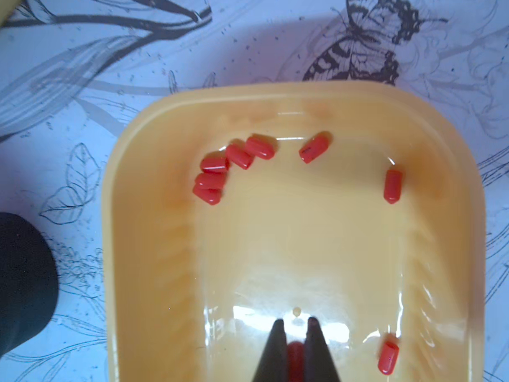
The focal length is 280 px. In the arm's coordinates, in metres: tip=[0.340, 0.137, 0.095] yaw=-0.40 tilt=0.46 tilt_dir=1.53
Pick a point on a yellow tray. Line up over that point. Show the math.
Yellow tray: at (291, 242)
Going straight down, the gripper lands at: (319, 254)
Error right in the picture ≈ -0.018 m
Error up in the picture ≈ 0.007 m
Picture right, in the arm's axes = (cos(yaw), sin(yaw)) = (cos(-0.40), sin(-0.40)) = (0.921, -0.389)
Picture up, in the arm's axes = (-sin(yaw), cos(yaw)) = (0.389, 0.921)
Move = error right × picture right + error up × picture up = -0.018 × (0.921, -0.389) + 0.007 × (0.389, 0.921) = (-0.014, 0.013) m
Target = tip + move = (0.340, 0.137) + (-0.014, 0.013) = (0.326, 0.150) m
Distance to move = √((-0.014)² + 0.013²) = 0.019 m
Lined up before moving (within 0.02 m)? 0.019 < 0.02, so yes
